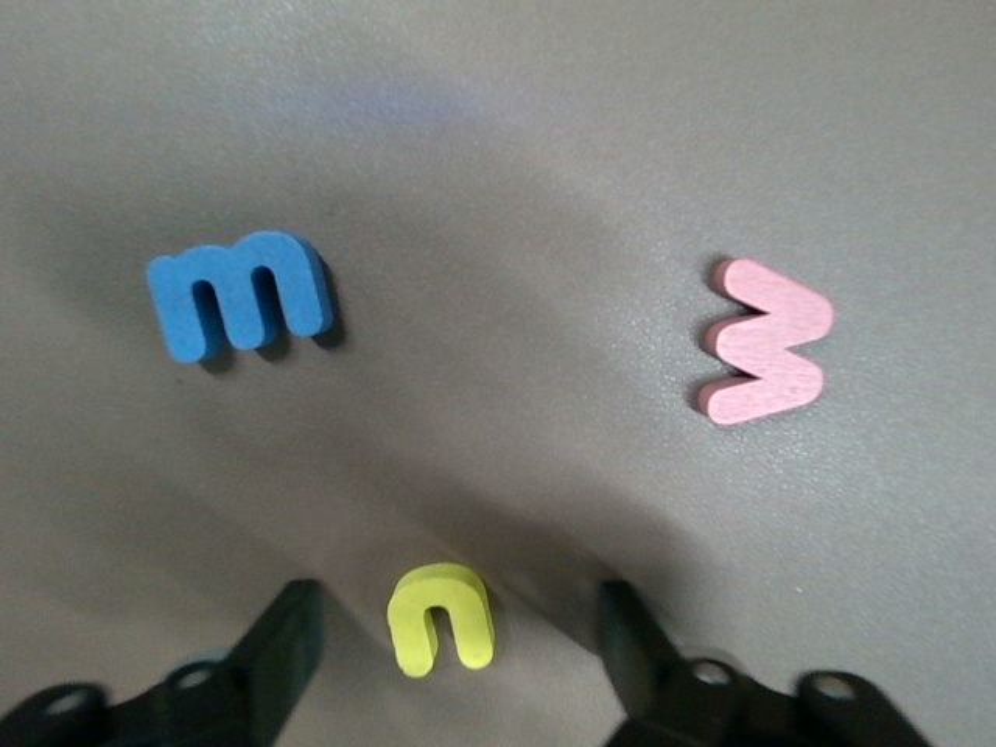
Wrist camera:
<question>If someone at the camera is told to take the leftmost of the two, which do they pick, the small blue letter at pixel (x=181, y=280) or the small yellow arch-shaped letter at pixel (x=452, y=587)?</question>
<answer>the small blue letter</answer>
<question>Going by the picture, should the small blue letter at pixel (x=181, y=280) be shifted right or left to make it more off-centre?</question>
<answer>left</answer>
<question>Viewed upside down, would the small blue letter at pixel (x=181, y=280) look lower in the photo than the small yellow arch-shaped letter at pixel (x=452, y=587)?</question>
<answer>yes</answer>
<question>Starting a slow upward pan at the bottom of the picture, which would a viewer see before the other: the small yellow arch-shaped letter at pixel (x=452, y=587) or the small blue letter at pixel (x=181, y=280)?</question>
<answer>the small yellow arch-shaped letter</answer>
